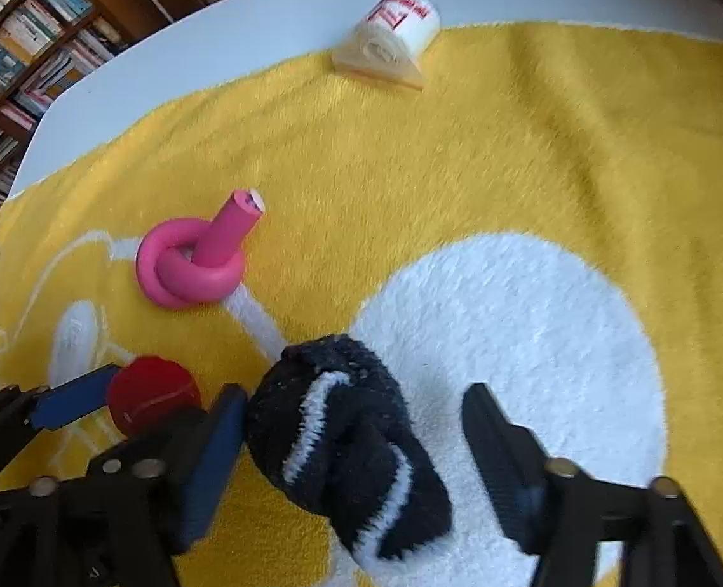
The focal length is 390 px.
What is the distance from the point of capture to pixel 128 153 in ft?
0.76

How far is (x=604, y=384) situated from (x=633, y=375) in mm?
13

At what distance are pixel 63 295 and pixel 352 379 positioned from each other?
0.754 ft

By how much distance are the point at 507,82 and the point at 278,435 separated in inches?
7.30

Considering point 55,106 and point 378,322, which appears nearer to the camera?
point 378,322

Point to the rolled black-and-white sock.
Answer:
(345,438)

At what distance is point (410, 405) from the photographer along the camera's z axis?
0.14 m

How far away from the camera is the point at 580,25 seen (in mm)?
167

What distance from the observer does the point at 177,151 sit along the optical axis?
21.4 cm

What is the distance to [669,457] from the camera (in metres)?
0.10

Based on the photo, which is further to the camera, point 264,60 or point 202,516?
point 264,60

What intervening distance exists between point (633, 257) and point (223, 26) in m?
0.34

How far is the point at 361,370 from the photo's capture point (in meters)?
0.10

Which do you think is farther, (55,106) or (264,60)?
(55,106)

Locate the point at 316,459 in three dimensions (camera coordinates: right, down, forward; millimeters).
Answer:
(-10, 39, 85)

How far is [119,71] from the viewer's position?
30.4cm

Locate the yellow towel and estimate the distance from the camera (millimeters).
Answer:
(488, 160), 156 millimeters

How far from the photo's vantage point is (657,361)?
0.375ft

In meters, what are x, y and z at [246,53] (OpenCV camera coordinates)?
(-0.083, -0.174, 0.235)
